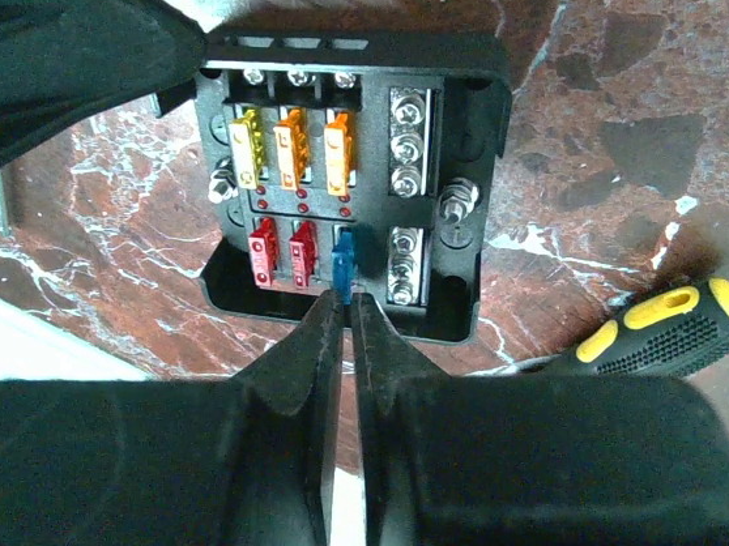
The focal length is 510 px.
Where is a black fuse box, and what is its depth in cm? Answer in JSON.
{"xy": [478, 63], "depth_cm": 11.0}
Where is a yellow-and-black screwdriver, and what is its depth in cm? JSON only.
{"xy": [661, 318], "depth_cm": 15.2}
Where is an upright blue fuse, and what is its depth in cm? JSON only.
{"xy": [345, 261], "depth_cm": 14.7}
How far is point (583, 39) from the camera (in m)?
0.129
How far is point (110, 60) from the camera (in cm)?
10.0
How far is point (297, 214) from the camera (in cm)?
15.1
